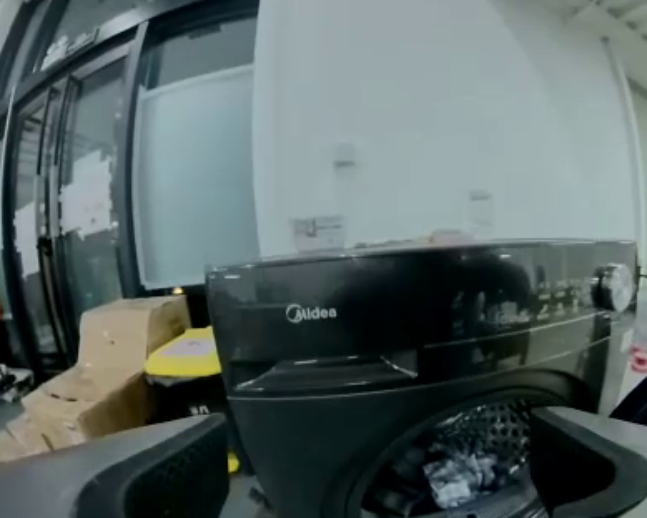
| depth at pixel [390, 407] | 21.1 centimeters. |
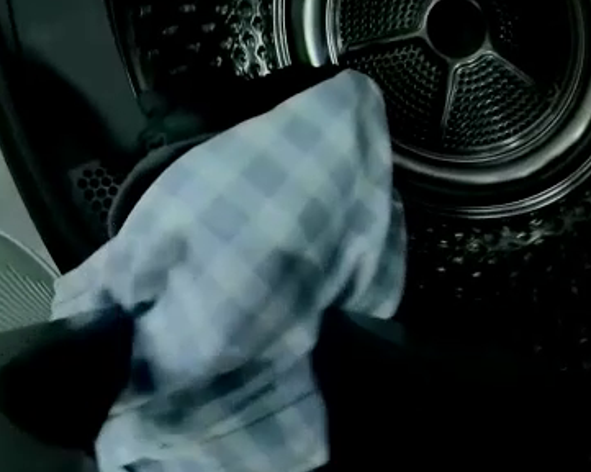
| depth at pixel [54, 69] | 6.5 centimeters. |
